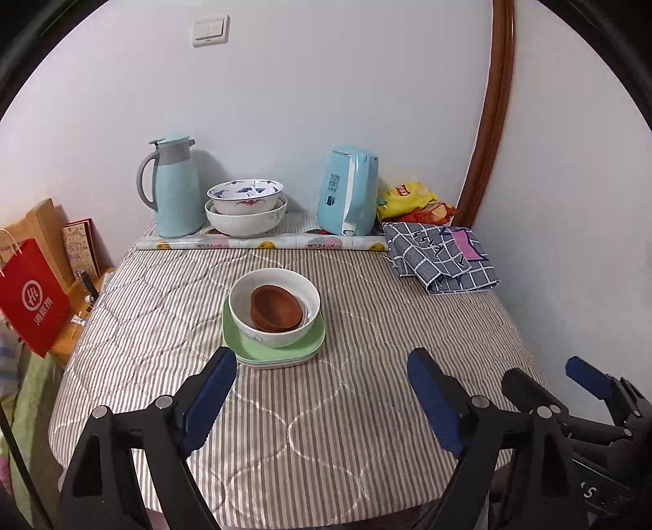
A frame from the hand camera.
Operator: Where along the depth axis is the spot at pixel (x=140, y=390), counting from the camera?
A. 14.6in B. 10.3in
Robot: B.
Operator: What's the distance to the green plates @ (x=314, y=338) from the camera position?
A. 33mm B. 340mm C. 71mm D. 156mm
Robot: B.
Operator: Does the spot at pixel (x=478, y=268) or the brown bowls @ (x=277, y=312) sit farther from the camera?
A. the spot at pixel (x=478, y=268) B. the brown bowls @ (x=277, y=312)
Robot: A.
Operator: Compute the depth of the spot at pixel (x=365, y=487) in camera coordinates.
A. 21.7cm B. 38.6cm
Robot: A.
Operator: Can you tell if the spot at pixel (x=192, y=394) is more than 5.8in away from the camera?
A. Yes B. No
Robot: B.
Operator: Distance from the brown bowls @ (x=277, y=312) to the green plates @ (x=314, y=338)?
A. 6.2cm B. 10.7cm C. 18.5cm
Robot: A.
